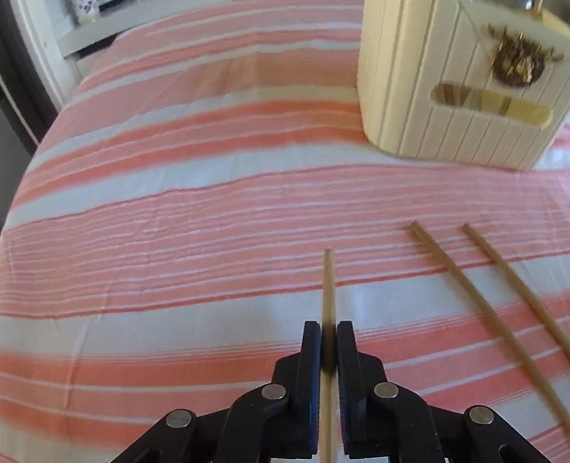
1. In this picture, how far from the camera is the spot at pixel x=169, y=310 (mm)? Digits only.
156
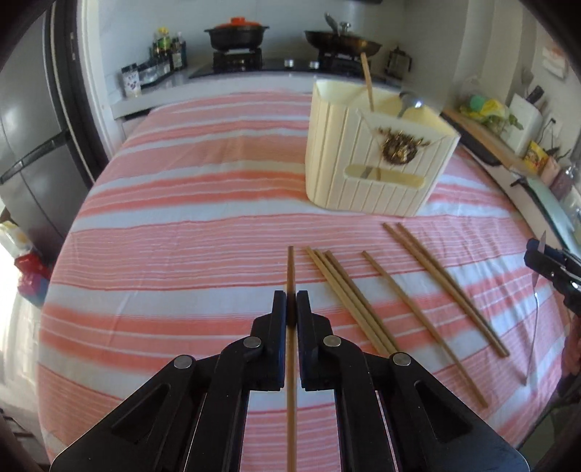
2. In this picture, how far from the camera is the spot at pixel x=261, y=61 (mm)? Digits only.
644
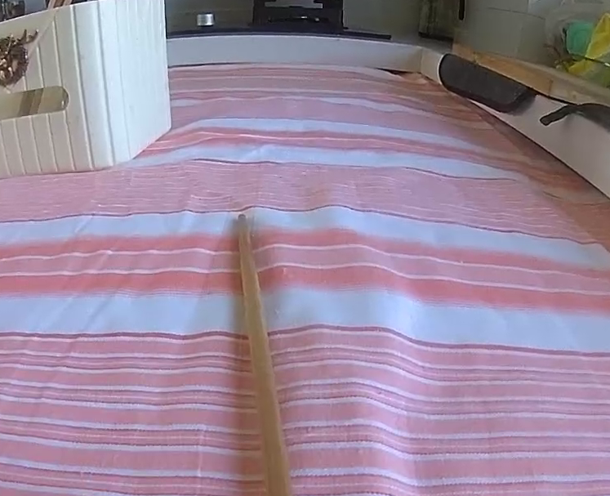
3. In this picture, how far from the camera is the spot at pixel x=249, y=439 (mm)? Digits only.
133
